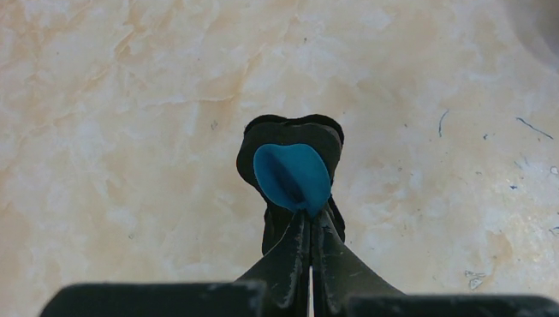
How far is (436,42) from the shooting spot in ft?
0.773

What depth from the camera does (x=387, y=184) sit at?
23.4 cm

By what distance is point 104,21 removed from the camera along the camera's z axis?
0.303 meters

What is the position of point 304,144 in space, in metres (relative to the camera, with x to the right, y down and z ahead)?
(0.008, -0.004, 0.116)

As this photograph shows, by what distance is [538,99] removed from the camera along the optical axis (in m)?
0.215

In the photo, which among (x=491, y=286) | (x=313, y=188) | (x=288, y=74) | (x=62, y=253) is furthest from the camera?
(x=62, y=253)

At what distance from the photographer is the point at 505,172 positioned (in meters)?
0.216

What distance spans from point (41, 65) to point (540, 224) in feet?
1.247

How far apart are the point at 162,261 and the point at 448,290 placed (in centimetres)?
19.4

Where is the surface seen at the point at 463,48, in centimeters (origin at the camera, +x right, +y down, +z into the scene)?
(11.9, -7.1, 23.1)

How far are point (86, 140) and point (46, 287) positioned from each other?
115 millimetres

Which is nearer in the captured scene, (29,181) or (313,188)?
(313,188)

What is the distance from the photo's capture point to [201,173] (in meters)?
0.268

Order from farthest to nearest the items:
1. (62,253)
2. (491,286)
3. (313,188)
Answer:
(62,253) → (491,286) → (313,188)

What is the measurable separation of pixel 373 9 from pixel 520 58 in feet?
0.327

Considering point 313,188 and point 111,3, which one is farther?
point 111,3

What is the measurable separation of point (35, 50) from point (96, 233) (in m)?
0.158

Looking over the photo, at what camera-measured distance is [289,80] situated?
25.9 centimetres

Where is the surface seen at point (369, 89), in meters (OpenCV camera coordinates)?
(0.060, -0.046, 0.244)

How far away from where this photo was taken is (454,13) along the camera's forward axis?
0.770ft

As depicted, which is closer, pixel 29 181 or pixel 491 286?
pixel 491 286

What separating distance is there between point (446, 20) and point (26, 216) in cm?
34.0

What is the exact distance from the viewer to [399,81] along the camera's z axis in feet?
0.784
